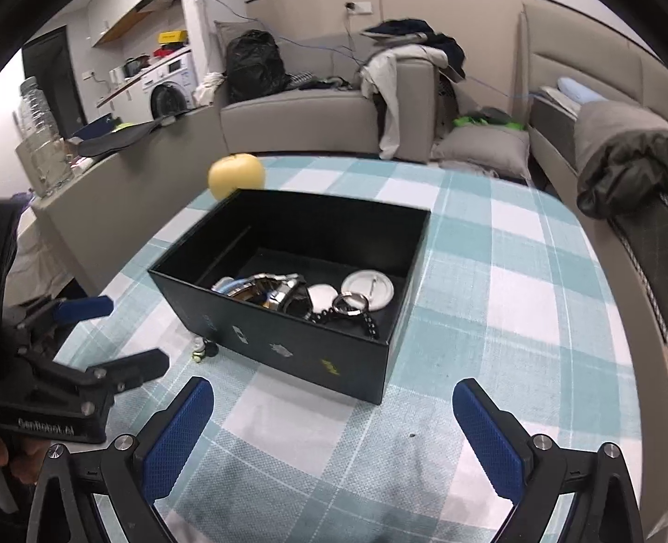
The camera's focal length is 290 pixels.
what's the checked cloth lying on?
the table

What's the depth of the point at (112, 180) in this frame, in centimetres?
About 30.8 centimeters.

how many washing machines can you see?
there's one washing machine.

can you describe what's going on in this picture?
a robot's grippers are around a table with a checked cloth, where an open container holds a few small accessories and a yellow fruit sits behind it. in the background there's a sofa with clothes and a black bag on it, a bed to the right and a washing machine further back. the room looks lived-in and a bit messy.

